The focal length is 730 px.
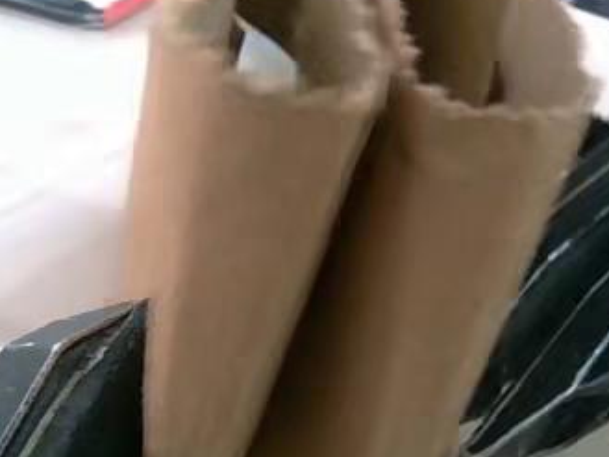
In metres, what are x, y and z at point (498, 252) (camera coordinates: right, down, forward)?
(0.015, 0.002, 0.058)

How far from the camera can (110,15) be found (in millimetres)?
441

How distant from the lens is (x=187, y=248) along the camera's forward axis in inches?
2.51

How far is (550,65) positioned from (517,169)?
0.013 meters

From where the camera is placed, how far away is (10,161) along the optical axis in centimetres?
31.2

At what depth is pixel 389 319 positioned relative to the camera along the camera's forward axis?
0.061m

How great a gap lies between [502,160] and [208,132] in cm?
2.3

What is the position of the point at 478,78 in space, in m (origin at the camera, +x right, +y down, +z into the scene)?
(0.016, -0.014, 0.068)

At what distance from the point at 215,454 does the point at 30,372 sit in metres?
0.019

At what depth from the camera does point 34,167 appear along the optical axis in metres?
0.311

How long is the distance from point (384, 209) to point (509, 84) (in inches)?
0.66

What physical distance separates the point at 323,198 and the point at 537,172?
1.7 cm

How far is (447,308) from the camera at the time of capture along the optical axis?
0.060 m

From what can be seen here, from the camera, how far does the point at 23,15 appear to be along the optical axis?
17.75 inches

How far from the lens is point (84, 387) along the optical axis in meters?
0.069

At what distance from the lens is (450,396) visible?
0.065 m

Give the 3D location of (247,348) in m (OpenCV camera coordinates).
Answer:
(-0.005, 0.011, 0.065)
